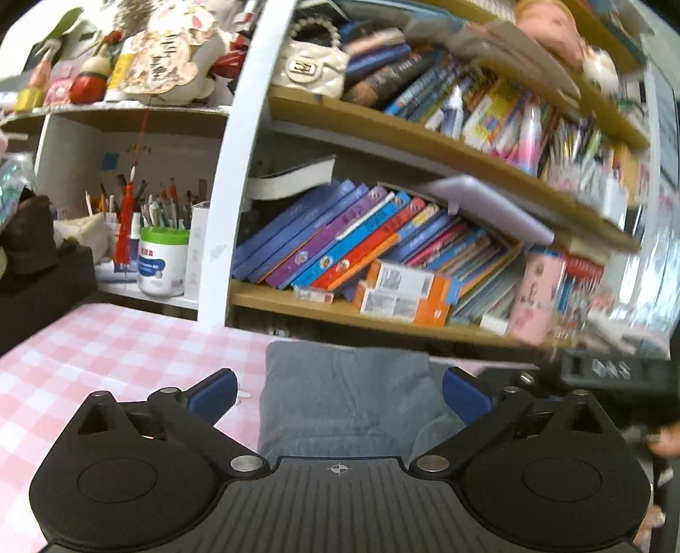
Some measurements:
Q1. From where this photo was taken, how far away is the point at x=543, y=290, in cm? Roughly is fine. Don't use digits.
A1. forty-eight centimetres

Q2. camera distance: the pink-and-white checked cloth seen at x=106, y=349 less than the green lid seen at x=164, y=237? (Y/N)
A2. Y

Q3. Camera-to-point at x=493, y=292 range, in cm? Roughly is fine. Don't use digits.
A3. fifty-six centimetres

